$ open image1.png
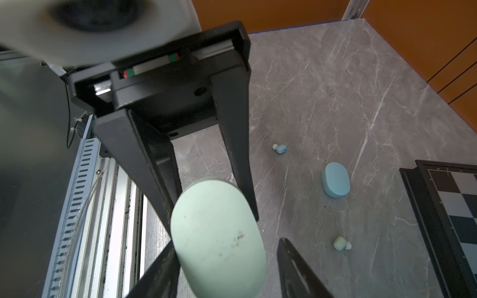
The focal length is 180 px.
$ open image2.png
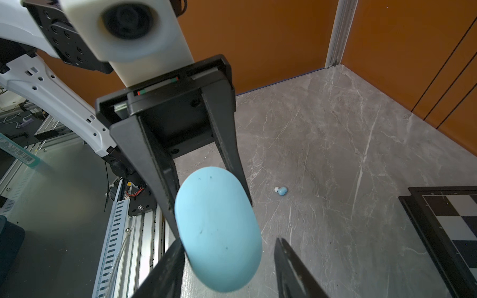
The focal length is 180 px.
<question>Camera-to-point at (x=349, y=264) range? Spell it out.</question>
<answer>Thirty-three centimetres.</answer>
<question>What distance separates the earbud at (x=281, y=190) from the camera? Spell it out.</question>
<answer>Forty-two centimetres.</answer>
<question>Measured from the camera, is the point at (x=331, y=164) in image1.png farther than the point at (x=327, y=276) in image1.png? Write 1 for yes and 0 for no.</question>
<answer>1</answer>
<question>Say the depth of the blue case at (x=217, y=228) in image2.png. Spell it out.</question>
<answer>Nine centimetres.</answer>
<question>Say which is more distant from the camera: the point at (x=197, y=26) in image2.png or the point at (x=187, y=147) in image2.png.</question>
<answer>The point at (x=197, y=26) in image2.png.</answer>
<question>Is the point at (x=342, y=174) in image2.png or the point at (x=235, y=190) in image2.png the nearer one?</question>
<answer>The point at (x=235, y=190) in image2.png.</answer>
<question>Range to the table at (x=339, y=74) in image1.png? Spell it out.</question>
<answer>Forty-nine centimetres.</answer>
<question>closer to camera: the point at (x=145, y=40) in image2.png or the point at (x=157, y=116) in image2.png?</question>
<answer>The point at (x=145, y=40) in image2.png.</answer>
